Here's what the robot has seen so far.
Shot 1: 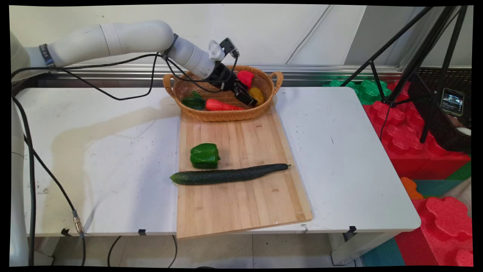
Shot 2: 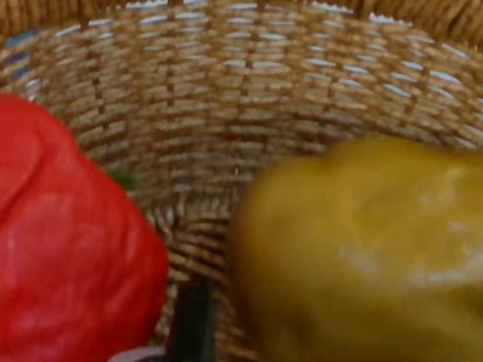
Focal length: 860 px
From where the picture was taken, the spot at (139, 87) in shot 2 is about 24.1 cm away.
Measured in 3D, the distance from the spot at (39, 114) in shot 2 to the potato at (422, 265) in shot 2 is 8.7 cm.
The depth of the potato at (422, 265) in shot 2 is 18.4 cm.
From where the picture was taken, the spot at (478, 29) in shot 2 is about 21.1 cm away.
